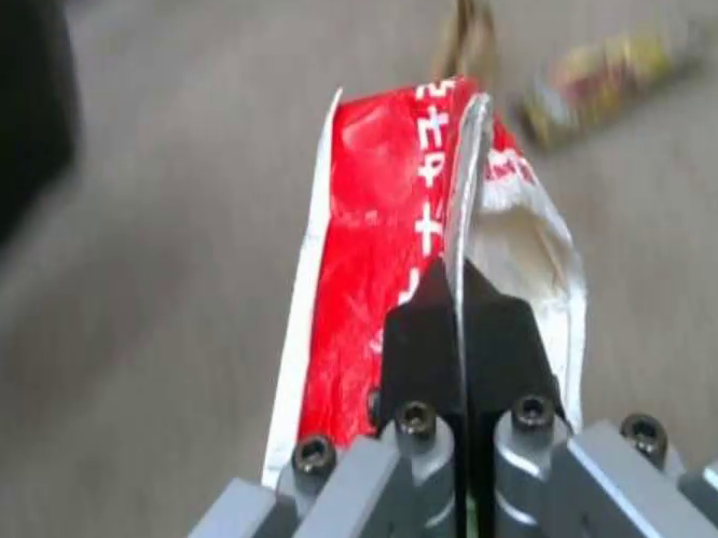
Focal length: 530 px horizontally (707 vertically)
deeper of pixel 101,273 and pixel 123,40 = pixel 123,40
camera proximity pixel 115,533 vs pixel 213,175 = pixel 115,533
pixel 15,516 ↔ pixel 213,175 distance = 25.1 centimetres
relative depth pixel 270,1 wrt pixel 665,382 = 38.9 centimetres
pixel 15,516 distance from viewpoint = 35.2 centimetres
point-to-point distance pixel 115,533–pixel 101,273 = 18.6 centimetres
